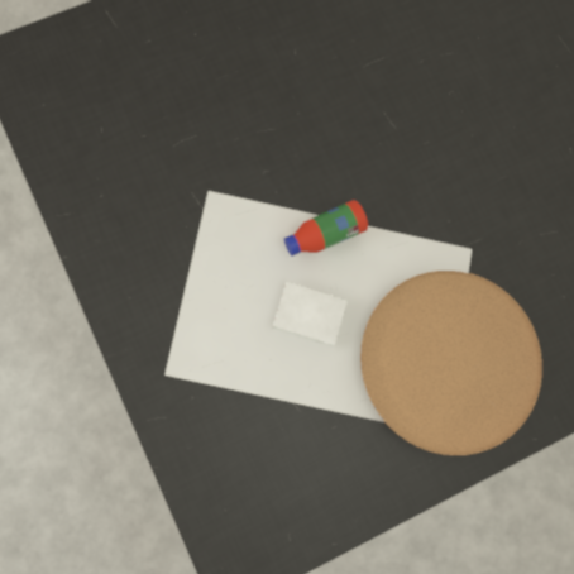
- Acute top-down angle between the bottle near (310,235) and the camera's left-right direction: 25 deg
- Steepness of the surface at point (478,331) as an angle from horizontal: 0 deg
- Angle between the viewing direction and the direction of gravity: 13 deg
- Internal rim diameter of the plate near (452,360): 10.5 inches
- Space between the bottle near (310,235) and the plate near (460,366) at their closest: 3.7 inches
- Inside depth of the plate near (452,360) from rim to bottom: 0.6 inches
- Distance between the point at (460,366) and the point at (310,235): 11.7 inches
